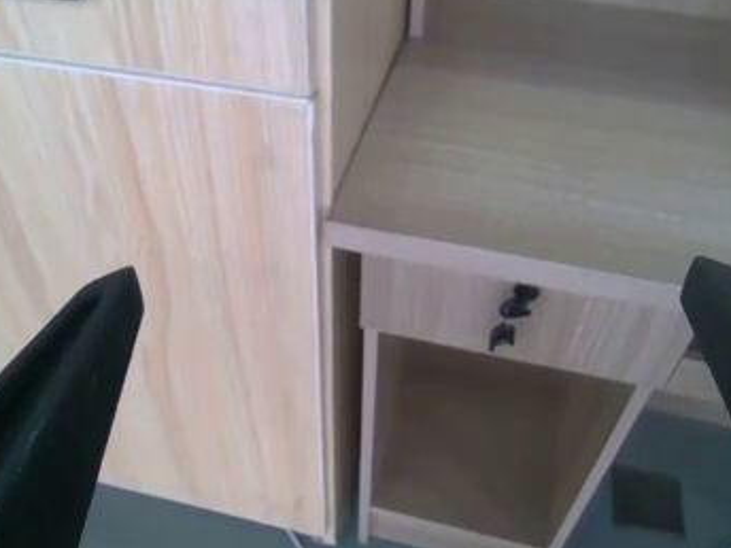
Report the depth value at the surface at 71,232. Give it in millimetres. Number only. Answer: 634
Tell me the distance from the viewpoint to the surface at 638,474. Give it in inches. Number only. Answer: 41.5
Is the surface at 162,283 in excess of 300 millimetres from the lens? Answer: yes
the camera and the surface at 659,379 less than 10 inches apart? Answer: no
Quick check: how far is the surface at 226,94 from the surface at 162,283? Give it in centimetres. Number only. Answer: 22.7
